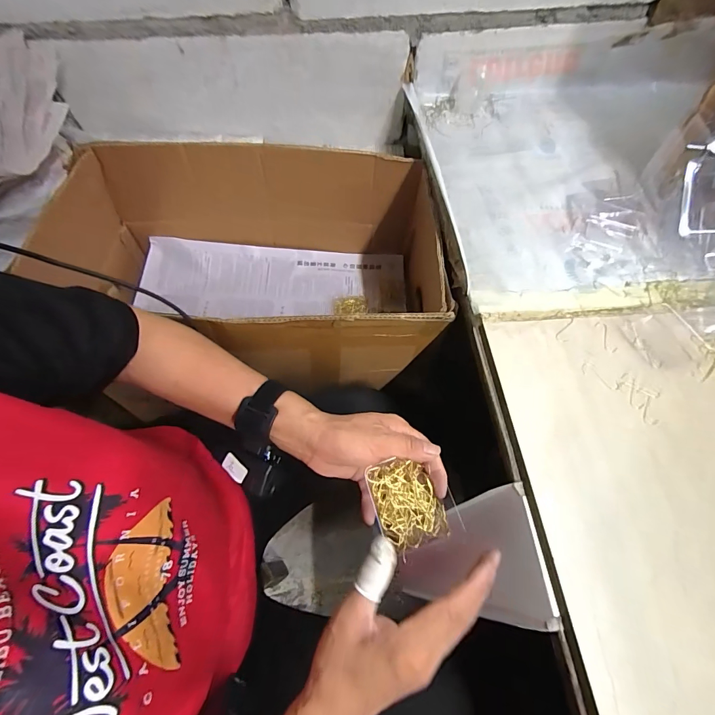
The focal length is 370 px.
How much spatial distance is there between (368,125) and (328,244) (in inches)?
9.59

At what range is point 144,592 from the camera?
0.880ft

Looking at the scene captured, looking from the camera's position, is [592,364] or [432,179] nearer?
[592,364]

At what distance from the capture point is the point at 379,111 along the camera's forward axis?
27.88 inches

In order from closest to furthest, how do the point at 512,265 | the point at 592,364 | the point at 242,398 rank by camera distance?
the point at 242,398, the point at 592,364, the point at 512,265

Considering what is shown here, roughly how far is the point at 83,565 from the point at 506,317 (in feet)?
1.486

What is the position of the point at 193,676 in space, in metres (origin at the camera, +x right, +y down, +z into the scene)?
(-0.122, 0.237, 0.282)

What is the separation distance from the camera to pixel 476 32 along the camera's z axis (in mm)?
606

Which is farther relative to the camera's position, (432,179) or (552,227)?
(432,179)

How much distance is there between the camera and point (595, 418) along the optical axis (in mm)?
388

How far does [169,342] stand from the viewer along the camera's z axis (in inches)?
13.80

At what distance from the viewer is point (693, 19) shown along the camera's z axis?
0.602m

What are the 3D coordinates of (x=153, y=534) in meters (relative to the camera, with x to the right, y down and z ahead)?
(-0.151, 0.131, 0.281)

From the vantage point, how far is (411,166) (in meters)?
0.636

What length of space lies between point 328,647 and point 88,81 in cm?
86.5

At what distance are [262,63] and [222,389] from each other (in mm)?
599

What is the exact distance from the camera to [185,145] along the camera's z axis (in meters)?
0.635

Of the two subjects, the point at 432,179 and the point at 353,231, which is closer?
the point at 432,179

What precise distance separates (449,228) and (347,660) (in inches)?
19.57

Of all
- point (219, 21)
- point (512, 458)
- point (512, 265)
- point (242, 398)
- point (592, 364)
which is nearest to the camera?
point (242, 398)

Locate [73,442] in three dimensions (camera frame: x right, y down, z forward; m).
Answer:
(-0.178, 0.053, 0.238)

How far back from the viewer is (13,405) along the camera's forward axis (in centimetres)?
21.9

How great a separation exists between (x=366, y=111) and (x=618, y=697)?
865mm
